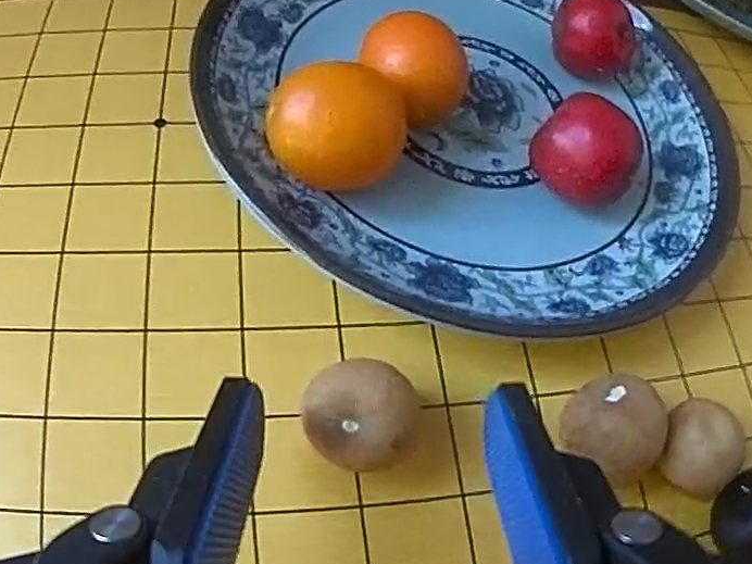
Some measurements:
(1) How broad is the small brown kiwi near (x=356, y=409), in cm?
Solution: 2.3
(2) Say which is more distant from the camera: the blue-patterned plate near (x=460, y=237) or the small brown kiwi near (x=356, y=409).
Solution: blue-patterned plate
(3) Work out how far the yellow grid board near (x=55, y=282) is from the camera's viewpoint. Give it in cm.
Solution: 15.3
